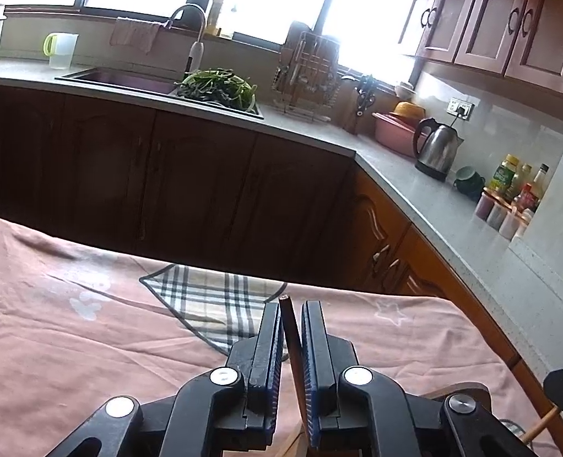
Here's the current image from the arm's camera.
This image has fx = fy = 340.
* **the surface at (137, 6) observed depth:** 139.5 centimeters
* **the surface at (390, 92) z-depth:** 166.9 centimeters
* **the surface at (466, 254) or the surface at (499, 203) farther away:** the surface at (499, 203)
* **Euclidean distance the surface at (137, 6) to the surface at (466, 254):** 184.2 centimeters
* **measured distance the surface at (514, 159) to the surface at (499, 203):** 27.1 centimeters
